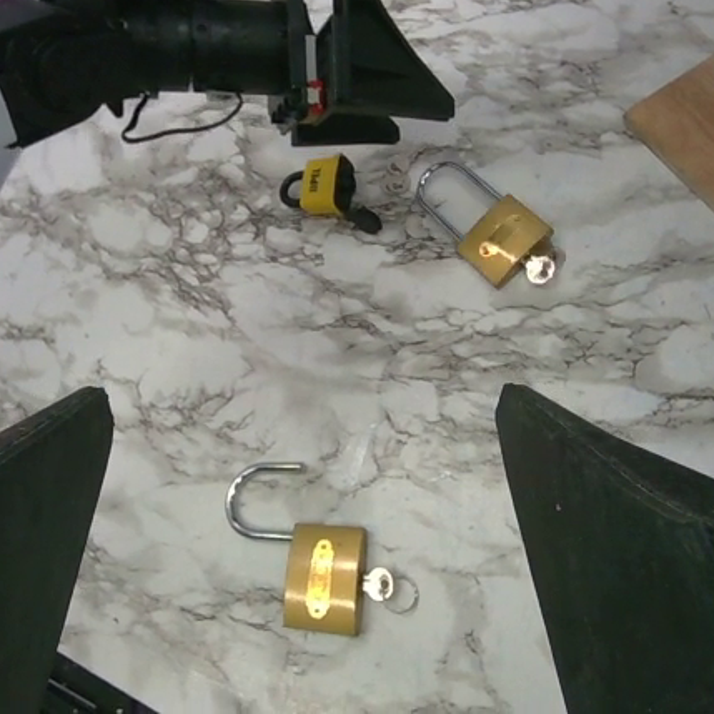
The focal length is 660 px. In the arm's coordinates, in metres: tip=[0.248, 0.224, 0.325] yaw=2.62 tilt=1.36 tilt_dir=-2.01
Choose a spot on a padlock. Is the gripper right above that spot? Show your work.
Padlock: at (510, 240)
Going straight down, the gripper lands at: (502, 556)
Offset right in the picture ≈ 0.036 m
Offset up in the picture ≈ 0.210 m
Picture right, in the arm's axes = (cos(yaw), sin(yaw)) = (cos(2.62), sin(2.62)) = (-0.867, 0.498)
Picture up, in the arm's axes = (-sin(yaw), cos(yaw)) = (-0.498, -0.867)
Move = offset right × picture right + offset up × picture up = 0.036 × (-0.867, 0.498) + 0.210 × (-0.498, -0.867) = (-0.136, -0.164) m
Goal = tip + move = (0.248, 0.224) + (-0.136, -0.164) = (0.112, 0.060) m
Length of the move = √((-0.136)² + (-0.164)²) = 0.213 m
Lined up (within 0.02 m)? 0.213 ≥ 0.02, so no
